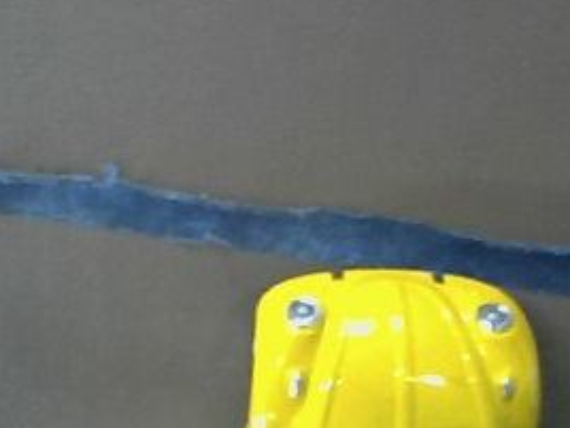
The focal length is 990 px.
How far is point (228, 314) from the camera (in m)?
0.181
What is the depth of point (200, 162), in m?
0.180
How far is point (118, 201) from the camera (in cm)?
18.0
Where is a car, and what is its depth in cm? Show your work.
Pixel: (394, 377)
Edges: (247, 424), (537, 424)
Apparent size = 537 - 247 = 290 px
Real size ~ 4.7 cm
Distance from the camera = focal length * real size / apparent size = 990 * 4.7 / 290 = 16.0 cm
